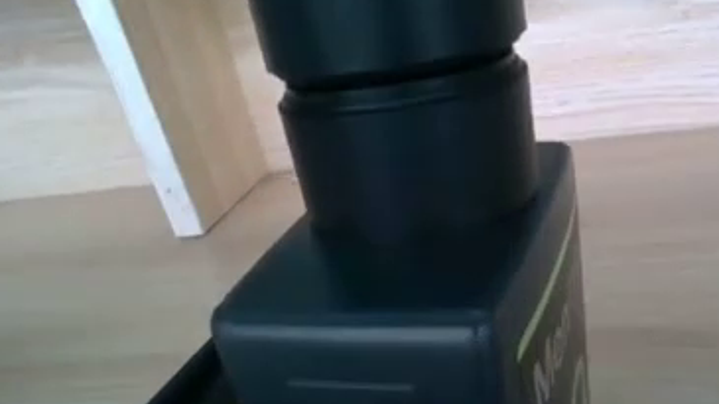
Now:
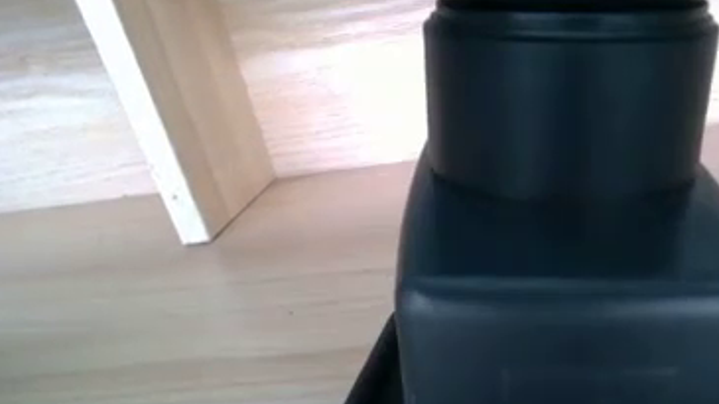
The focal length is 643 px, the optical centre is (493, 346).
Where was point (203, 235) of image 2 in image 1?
[197, 228]
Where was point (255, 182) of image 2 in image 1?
[248, 176]
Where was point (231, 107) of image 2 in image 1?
[226, 102]
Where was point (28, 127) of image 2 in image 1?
[23, 117]
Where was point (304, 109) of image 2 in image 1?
hidden
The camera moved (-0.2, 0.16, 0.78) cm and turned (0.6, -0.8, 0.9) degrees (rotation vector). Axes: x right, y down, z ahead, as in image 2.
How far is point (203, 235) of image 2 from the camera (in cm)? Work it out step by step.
Same point in image 1: (197, 228)
Lens distortion: small
With the camera's turn undone = (197, 228) rotated by (-0.6, 0.8, -0.9) degrees = (207, 240)
Parallax in y = 240 - 235 = 5 px, too small to triangulate
Estimated depth: about 33.7 cm
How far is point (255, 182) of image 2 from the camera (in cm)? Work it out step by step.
Same point in image 1: (248, 176)
Lens distortion: small
With the camera's turn undone = (248, 176) rotated by (-0.6, 0.8, -0.9) degrees = (256, 188)
Parallax in y = 188 - 182 = 6 px, too small to triangulate
Estimated depth: about 39.1 cm
